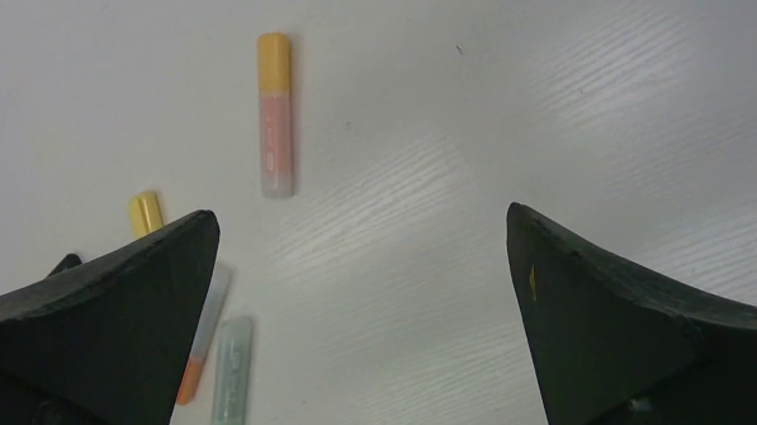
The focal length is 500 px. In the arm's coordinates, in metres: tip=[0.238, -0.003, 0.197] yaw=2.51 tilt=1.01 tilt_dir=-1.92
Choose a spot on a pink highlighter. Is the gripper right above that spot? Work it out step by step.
Pink highlighter: at (271, 46)
Going straight down, the gripper lands at: (488, 204)
Gap right in the picture ≈ -0.143 m
Gap up in the picture ≈ 0.112 m
Picture right, in the arm's axes = (cos(yaw), sin(yaw)) = (cos(2.51), sin(2.51)) = (-0.807, 0.590)
Picture up, in the arm's axes = (-sin(yaw), cos(yaw)) = (-0.590, -0.807)
Move = gap right * picture right + gap up * picture up = -0.143 * (-0.807, 0.590) + 0.112 * (-0.590, -0.807) = (0.049, -0.175) m
New position = tip + move = (0.238, -0.003) + (0.049, -0.175) = (0.287, -0.178) m
Length of the move = sqrt(0.049^2 + (-0.175)^2) = 0.182 m
Lined up (within 0.02 m)? 0.182 >= 0.02, so no
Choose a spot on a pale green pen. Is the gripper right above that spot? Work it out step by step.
Pale green pen: at (236, 331)
Going straight down, the gripper lands at: (488, 204)
Gap right in the picture ≈ -0.191 m
Gap up in the picture ≈ -0.094 m
Picture right, in the arm's axes = (cos(yaw), sin(yaw)) = (cos(2.51), sin(2.51)) = (-0.807, 0.590)
Picture up, in the arm's axes = (-sin(yaw), cos(yaw)) = (-0.590, -0.807)
Move = gap right * picture right + gap up * picture up = -0.191 * (-0.807, 0.590) + (-0.094) * (-0.590, -0.807) = (0.210, -0.037) m
New position = tip + move = (0.238, -0.003) + (0.210, -0.037) = (0.448, -0.040) m
Length of the move = sqrt(0.210^2 + (-0.037)^2) = 0.213 m
Lined up (within 0.02 m)? 0.213 >= 0.02, so no
